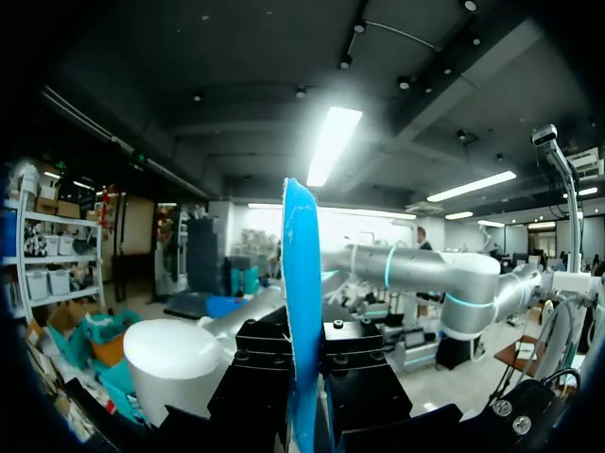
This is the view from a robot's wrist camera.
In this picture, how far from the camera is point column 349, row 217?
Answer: 4.93 meters
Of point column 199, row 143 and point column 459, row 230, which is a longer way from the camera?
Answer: point column 459, row 230
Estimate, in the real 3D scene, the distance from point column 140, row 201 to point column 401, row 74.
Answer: 5.02 meters
